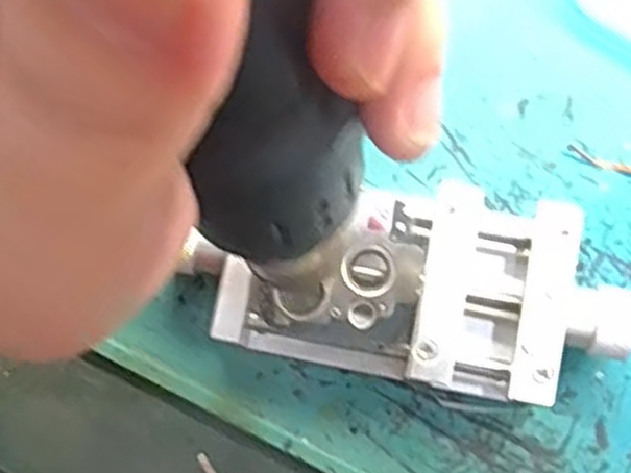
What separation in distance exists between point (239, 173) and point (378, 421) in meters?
0.15

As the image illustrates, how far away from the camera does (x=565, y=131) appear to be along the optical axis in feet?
0.89

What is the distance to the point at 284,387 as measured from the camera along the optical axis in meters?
0.26

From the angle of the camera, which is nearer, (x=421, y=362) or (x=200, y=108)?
(x=200, y=108)

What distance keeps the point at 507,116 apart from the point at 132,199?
20.2 cm

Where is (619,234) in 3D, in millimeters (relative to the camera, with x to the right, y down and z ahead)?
(97, -1, 264)

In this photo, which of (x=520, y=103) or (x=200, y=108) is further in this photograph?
(x=520, y=103)

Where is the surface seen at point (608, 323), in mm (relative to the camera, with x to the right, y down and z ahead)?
(84, 25, 236)

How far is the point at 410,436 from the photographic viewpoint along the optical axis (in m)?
0.26

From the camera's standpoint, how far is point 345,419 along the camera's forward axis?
0.842 ft

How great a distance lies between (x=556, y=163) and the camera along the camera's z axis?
27.0cm

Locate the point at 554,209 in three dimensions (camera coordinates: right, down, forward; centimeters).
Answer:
(6.8, -0.8, 23.5)

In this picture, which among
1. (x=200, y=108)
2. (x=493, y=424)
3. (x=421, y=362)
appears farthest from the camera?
(x=493, y=424)

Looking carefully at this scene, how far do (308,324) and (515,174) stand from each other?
0.09m

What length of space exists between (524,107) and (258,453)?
14.1 centimetres

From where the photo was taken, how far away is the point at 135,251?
11.0 centimetres

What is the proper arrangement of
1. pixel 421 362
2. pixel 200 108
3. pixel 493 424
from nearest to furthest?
pixel 200 108 → pixel 421 362 → pixel 493 424

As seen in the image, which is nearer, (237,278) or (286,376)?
(237,278)

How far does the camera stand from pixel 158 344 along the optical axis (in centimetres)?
26.2

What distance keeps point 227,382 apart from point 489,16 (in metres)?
0.15

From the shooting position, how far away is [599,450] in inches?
9.90

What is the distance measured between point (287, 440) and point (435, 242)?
7.7cm

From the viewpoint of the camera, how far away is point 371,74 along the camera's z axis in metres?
0.11
